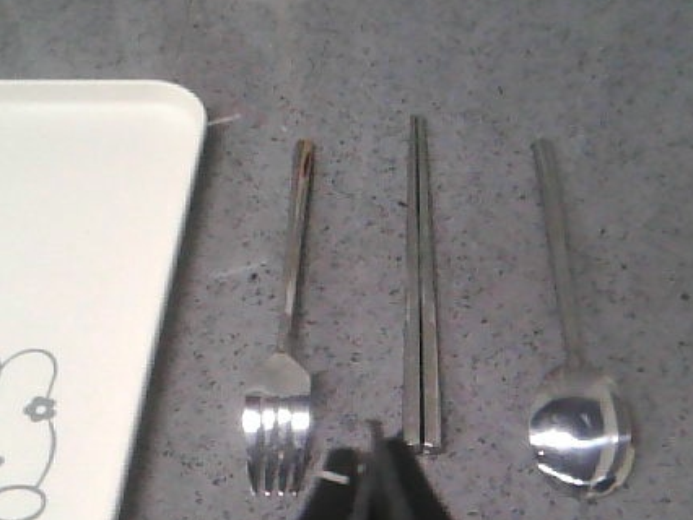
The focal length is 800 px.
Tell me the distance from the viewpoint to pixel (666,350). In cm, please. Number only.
30.8

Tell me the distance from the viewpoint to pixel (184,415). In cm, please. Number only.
29.8

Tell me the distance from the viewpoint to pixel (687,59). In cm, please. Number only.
42.8

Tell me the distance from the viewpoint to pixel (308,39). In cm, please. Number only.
45.5

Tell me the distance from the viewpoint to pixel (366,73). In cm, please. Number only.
43.2

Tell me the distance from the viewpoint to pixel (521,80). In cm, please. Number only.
42.2

